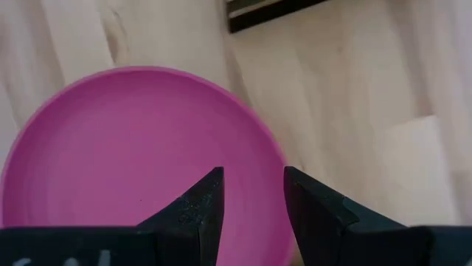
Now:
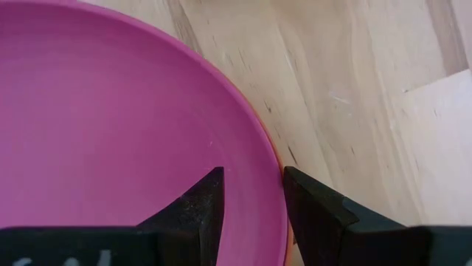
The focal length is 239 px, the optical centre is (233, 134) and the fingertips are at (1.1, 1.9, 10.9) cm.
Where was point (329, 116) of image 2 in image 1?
[331, 139]
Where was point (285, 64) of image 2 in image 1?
[302, 99]
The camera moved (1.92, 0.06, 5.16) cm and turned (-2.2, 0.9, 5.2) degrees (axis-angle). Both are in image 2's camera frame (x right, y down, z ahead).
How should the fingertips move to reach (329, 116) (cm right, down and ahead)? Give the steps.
Match in image 1: (331, 139)
Lens distortion: small
Without the rotation = (331, 139) rotated by (2.2, -0.9, -5.2) degrees = (326, 121)
Parallax in y = 121 - 116 = 5 px, too small to triangulate
Estimated depth ~ 13.5 cm
Right of the camera = (x - centre x) * depth / focal length = (329 - 233) * 13.5 / 239 = 5.4 cm
Down from the camera = (y - centre y) * depth / focal length = (116 - 134) * 13.5 / 239 = -1.0 cm
From the fingertips = (right, down, depth) - fingertips = (5.4, -1.0, 13.5) - (1.1, 1.9, 10.9) = (4.3, -2.9, 2.6) cm
Between the fingers? no
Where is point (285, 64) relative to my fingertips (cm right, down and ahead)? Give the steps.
Match in image 1: (302, 99)
Lens distortion: small
Without the rotation = (302, 99) rotated by (2.2, -0.9, -5.2) degrees = (295, 84)
Parallax in y = 84 - 64 = 20 px
Pixels from centre = 84 - 134 = -50 px
Depth = (focal length * move down - pixels from centre * move ahead) / parallax = (239 * 0.06 - (-50) * 5.16) / 20 = (14.34 - (-258)) / 20 = 272.34 / 20 = 13.6 cm
Right of the camera = (x - centre x) * depth / focal length = (285 - 233) * 13.6 / 239 = 3.0 cm
Down from the camera = (y - centre y) * depth / focal length = (64 - 134) * 13.6 / 239 = -4.0 cm
From the fingertips = (right, down, depth) - fingertips = (3.0, -4.0, 13.6) - (1.1, 1.9, 10.9) = (1.9, -5.9, 2.7) cm
Between the fingers? no
